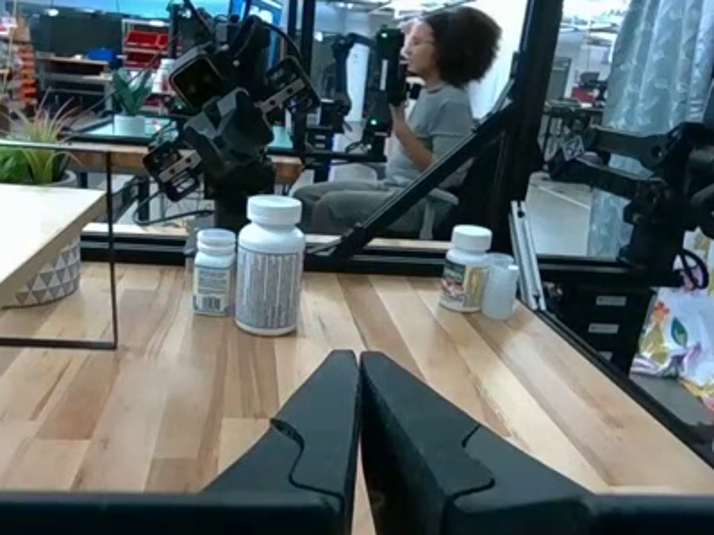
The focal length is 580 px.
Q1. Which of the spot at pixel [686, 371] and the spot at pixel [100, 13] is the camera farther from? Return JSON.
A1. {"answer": "spot at pixel [100, 13]"}

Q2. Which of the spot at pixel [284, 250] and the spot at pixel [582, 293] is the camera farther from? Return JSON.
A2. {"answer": "spot at pixel [582, 293]"}

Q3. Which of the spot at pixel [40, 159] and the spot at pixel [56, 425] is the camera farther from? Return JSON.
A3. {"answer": "spot at pixel [40, 159]"}

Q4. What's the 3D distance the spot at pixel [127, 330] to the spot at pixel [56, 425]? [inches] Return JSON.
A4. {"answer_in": 6.5}

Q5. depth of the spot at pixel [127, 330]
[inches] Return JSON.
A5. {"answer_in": 21.9}

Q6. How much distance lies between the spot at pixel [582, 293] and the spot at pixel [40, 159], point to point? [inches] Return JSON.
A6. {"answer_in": 28.4}

